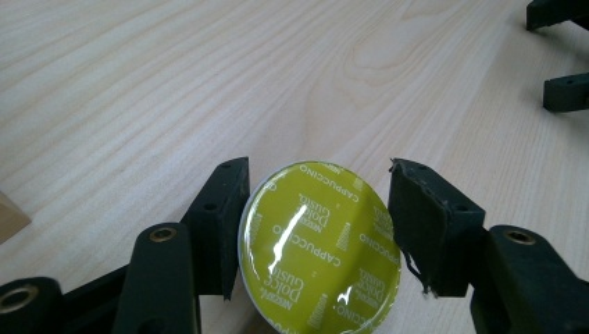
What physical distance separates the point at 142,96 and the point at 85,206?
5.7cm

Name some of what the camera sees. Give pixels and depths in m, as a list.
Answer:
- round yellow-green coffee pod (320, 244): 0.076 m

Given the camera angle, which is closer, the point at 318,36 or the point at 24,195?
the point at 24,195

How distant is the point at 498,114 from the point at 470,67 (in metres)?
0.041

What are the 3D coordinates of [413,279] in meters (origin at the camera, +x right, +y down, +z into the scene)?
(0.050, 0.047, 0.127)

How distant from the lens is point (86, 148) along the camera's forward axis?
0.125m

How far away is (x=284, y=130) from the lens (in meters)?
0.150

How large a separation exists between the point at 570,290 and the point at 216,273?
2.67 inches

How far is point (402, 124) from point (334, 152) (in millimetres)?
48

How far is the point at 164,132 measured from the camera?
5.34 inches

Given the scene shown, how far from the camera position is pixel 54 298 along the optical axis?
53 millimetres

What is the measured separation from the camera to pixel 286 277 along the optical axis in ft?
0.233

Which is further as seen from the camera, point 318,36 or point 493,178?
point 318,36

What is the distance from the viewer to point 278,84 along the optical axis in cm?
16.4

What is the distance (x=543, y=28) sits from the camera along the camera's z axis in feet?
0.850

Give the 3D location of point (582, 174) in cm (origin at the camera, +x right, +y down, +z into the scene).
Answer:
(17.3, 0.4, 18.0)

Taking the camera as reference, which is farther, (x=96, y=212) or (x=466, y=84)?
(x=466, y=84)

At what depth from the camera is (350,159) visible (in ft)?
0.491
